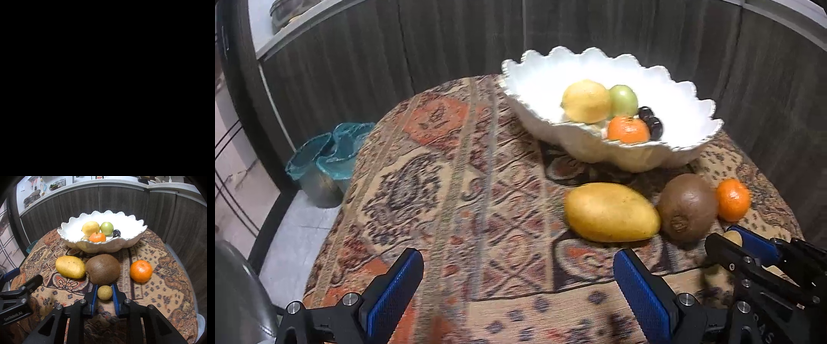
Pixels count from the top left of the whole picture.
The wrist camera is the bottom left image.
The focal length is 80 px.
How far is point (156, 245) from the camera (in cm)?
23.8
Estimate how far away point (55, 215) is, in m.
0.610
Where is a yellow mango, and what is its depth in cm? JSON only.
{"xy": [70, 266], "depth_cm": 14.4}
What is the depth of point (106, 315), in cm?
11.0
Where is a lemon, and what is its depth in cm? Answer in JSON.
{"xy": [91, 228], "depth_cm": 22.6}
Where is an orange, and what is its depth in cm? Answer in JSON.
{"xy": [141, 270], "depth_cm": 13.1}
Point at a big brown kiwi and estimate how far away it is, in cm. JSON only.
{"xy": [103, 269], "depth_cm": 12.3}
